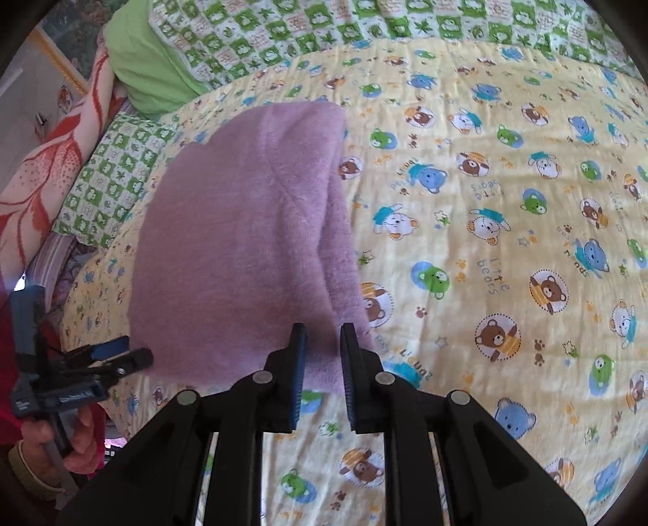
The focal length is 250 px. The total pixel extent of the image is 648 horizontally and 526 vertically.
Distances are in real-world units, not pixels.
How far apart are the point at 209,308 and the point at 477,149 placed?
9.92 inches

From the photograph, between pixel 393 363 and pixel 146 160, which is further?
pixel 146 160

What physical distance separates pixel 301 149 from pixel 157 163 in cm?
42.2

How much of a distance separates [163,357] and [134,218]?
1.242ft

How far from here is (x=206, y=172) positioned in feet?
0.701

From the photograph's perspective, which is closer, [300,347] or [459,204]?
[300,347]

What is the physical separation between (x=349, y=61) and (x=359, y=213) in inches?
9.43

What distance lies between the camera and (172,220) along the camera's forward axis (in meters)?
0.196

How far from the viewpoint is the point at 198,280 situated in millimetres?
161

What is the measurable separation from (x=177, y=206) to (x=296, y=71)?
0.276m

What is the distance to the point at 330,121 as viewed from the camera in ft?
0.625

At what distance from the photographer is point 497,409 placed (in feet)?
0.327

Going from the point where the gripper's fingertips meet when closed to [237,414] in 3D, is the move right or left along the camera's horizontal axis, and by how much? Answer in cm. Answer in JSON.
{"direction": "left", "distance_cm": 2.6}

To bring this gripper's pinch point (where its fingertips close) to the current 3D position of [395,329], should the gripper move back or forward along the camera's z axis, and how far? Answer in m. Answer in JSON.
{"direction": "forward", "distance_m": 0.024}

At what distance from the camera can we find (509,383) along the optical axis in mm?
103

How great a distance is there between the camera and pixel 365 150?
0.711 ft

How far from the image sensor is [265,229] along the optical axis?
15.6 centimetres

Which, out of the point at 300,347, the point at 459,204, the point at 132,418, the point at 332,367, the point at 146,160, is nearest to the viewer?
the point at 300,347

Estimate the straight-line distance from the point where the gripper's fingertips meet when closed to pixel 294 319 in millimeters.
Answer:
19

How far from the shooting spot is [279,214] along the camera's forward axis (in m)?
0.157

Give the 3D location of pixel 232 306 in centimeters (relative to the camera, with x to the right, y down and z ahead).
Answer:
(-5.6, 2.3, 14.7)

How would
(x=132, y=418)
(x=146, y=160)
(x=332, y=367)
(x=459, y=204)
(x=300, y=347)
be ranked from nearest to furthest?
(x=300, y=347) → (x=332, y=367) → (x=459, y=204) → (x=132, y=418) → (x=146, y=160)

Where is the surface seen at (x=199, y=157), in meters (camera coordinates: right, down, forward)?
(-0.138, -0.125, 0.237)

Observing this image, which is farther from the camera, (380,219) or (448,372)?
(380,219)

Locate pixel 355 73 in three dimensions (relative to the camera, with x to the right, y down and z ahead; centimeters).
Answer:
(4.0, -24.2, 23.8)

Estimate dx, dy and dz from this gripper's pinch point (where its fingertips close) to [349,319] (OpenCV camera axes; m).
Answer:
(0.014, -0.008, 0.010)

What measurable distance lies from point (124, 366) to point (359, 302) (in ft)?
0.527
